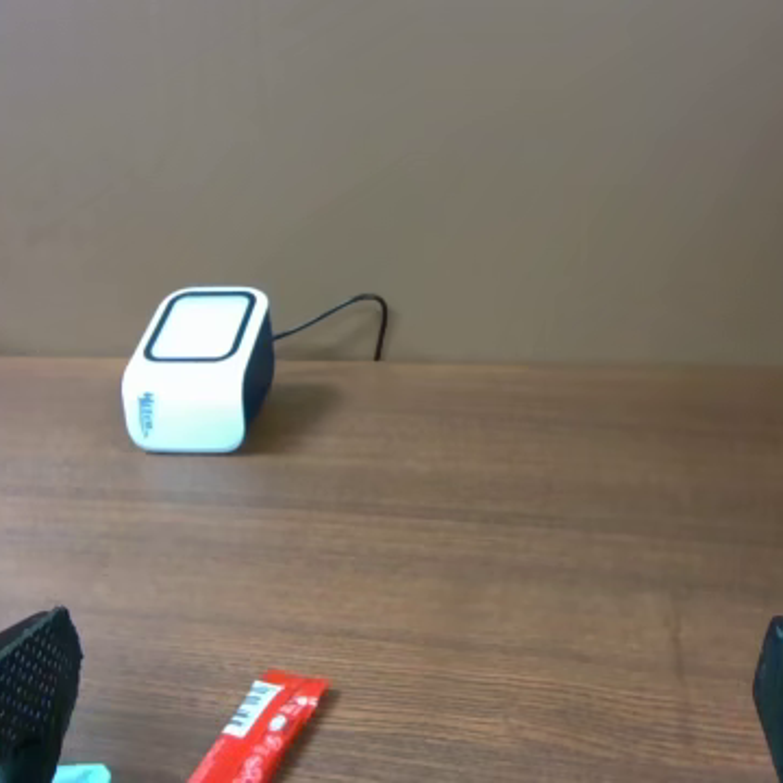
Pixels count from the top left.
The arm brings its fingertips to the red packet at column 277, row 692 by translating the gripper 6 centimeters to the left, 18 centimeters down and 15 centimeters forward.
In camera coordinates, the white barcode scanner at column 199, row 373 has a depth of 49 centimeters.
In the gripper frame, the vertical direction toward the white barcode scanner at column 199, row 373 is down.
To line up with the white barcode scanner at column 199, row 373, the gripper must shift left.
